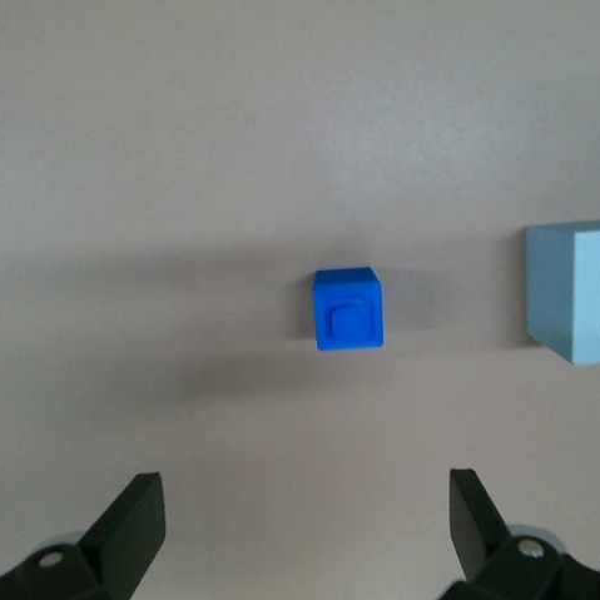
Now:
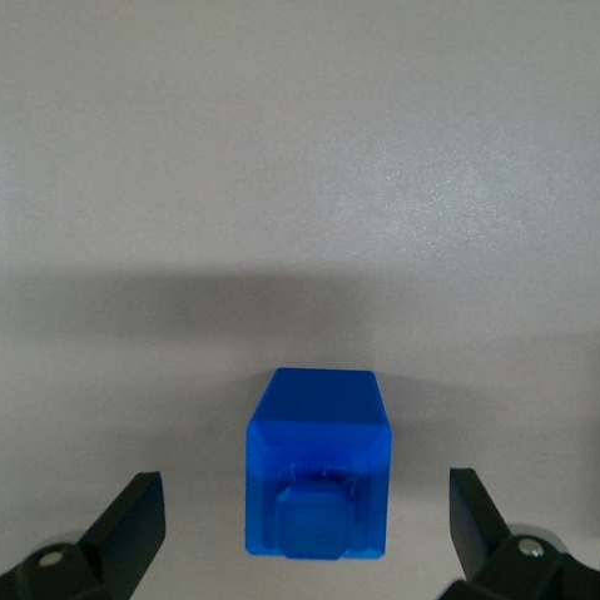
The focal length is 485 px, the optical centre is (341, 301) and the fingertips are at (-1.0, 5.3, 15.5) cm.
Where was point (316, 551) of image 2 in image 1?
[350, 343]
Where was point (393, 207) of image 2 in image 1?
[373, 172]
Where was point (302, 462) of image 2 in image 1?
[341, 301]
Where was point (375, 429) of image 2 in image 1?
[373, 282]
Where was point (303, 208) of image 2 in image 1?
[323, 178]
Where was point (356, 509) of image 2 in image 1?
[368, 322]
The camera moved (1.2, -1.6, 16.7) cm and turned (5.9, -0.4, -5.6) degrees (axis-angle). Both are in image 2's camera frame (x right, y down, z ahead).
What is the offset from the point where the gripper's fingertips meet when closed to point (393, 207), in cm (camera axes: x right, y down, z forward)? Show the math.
Match in image 1: (373, 172)
Lens distortion: small
Corrected for the turn = (373, 172) rotated by (-5.9, 0.4, 5.6) degrees = (385, 228)
Parallax in y = 228 - 207 = 21 px
Pixels from centre = 228 - 301 = -73 px
Depth = (focal length * move down - pixels from centre * move ahead) / parallax = (485 * (-1.6) - (-73) * 16.7) / 21 = (-776 - (-1219.1)) / 21 = 443.1 / 21 = 21.1 cm
Right of the camera = (x - centre x) * depth / focal length = (393 - 341) * 21.1 / 485 = 2.3 cm
Down from the camera = (y - centre y) * depth / focal length = (207 - 301) * 21.1 / 485 = -4.1 cm
Offset = (right, down, depth) - fingertips = (2.3, -4.1, 21.1) - (-1.0, 5.3, 15.5) = (3.3, -9.4, 5.6) cm
Is that point where the fingertips would close? no
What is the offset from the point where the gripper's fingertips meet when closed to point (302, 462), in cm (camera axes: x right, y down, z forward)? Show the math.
Match in image 1: (341, 301)
Lens distortion: small
Corrected for the turn = (341, 301) rotated by (-5.9, 0.4, 5.6) degrees = (342, 351)
Parallax in y = 351 - 462 = -111 px
Pixels from centre = 351 - 301 = 50 px
Depth = (focal length * move down - pixels from centre * move ahead) / parallax = (485 * (-1.6) - 50 * 16.7) / (-111) = (-776 - 835) / (-111) = -1611 / (-111) = 14.5 cm
Right of the camera = (x - centre x) * depth / focal length = (302 - 341) * 14.5 / 485 = -1.2 cm
Down from the camera = (y - centre y) * depth / focal length = (462 - 301) * 14.5 / 485 = 4.8 cm
Offset = (right, down, depth) - fingertips = (-1.2, 4.8, 14.5) - (-1.0, 5.3, 15.5) = (-0.2, -0.5, -1.0) cm
Is that point where the fingertips would close? yes
